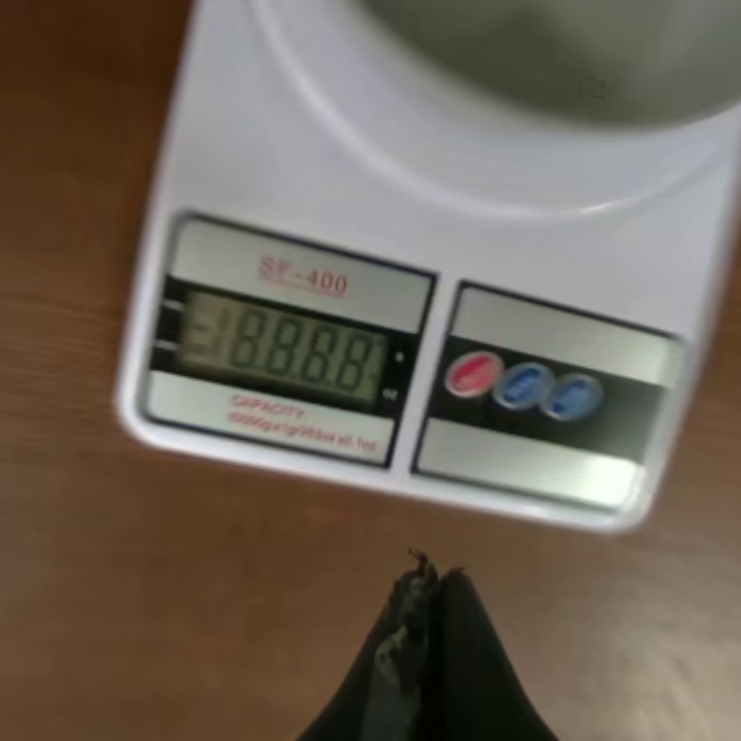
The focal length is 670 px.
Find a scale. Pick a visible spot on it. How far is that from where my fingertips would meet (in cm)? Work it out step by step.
Where the fingertips would meet: at (441, 608), depth ≈ 9.5 cm
Scale: at (435, 260), depth ≈ 17.7 cm
Ahead = object depth - fingertip depth = 17.7 - 9.5 = 8.2 cm
Right of the fingertips ≈ -0.2 cm
Down from the fingertips ≈ -6.3 cm
Total distance = sqrt(ahead^2 + right^2 + down^2) = sqrt(8.2^2 + (-0.2)^2 + (-6.3)^2) = 10.3 cm
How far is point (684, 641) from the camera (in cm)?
22.5
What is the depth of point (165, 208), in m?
0.165
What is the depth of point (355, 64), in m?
0.154
